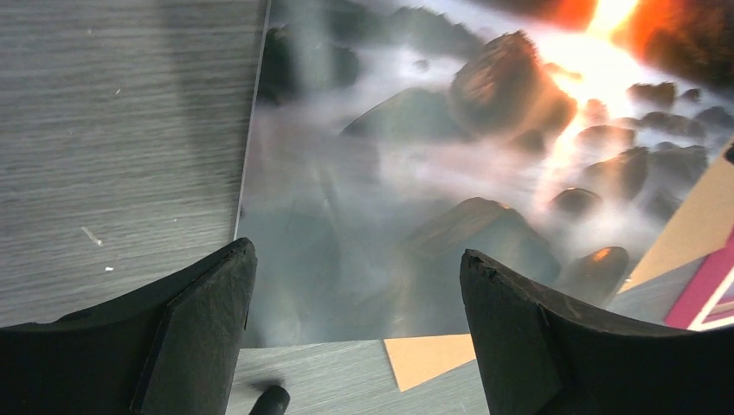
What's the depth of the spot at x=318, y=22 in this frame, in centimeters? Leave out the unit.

14

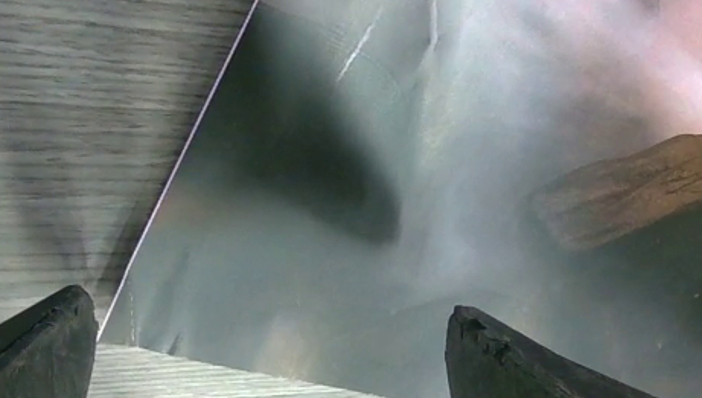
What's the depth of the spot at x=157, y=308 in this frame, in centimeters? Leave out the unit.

16

